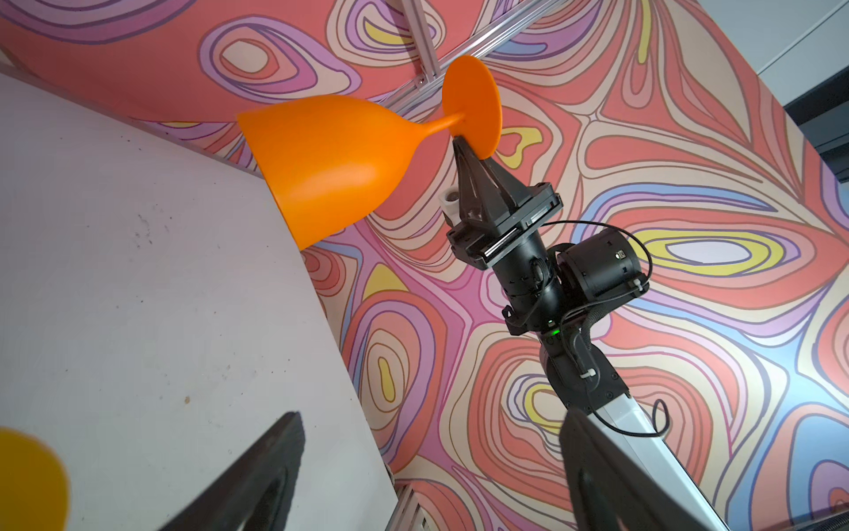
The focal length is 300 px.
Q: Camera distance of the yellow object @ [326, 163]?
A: around 17.1 cm
